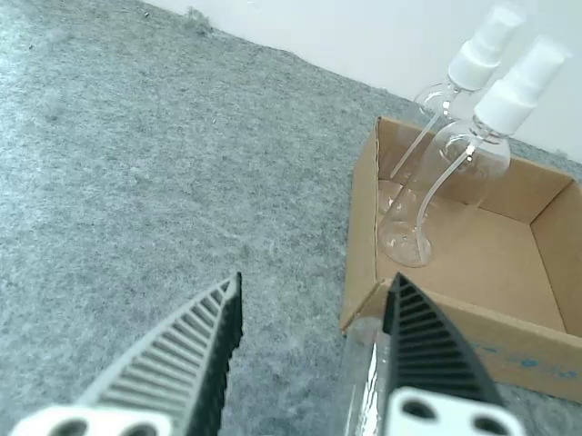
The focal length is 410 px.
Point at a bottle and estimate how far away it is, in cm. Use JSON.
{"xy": [467, 156], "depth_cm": 22.3}
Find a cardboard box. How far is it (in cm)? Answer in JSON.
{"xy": [506, 283], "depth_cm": 29.4}
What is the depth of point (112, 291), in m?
0.216
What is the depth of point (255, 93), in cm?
39.7
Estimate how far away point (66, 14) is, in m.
0.420
